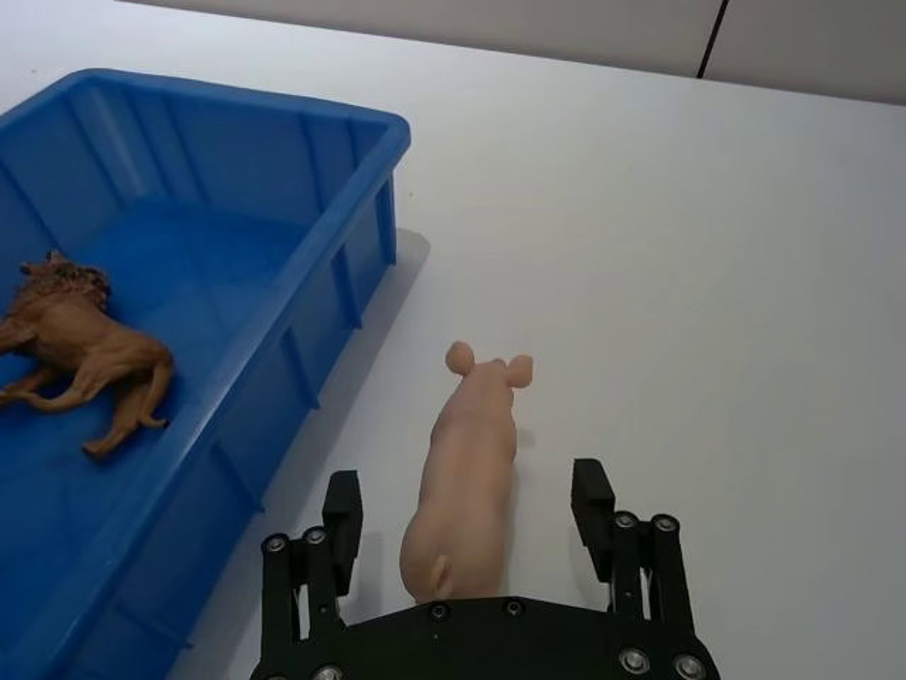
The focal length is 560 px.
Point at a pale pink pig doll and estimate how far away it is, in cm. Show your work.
Pixel: (466, 475)
Edges: (424, 469), (514, 484)
Apparent size = sqrt((514 - 424)**2 + (484 - 469)**2) = 91 px
Physical size ~ 2.8 cm
Distance from the camera = focal length * physical size / apparent size = 560 * 2.8 / 91 = 17.2 cm
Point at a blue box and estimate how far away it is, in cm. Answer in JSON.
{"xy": [256, 104], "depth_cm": 26.1}
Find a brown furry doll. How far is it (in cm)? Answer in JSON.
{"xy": [78, 347], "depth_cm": 21.8}
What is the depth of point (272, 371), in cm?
18.9
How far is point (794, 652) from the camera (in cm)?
17.8
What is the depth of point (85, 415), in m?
0.226
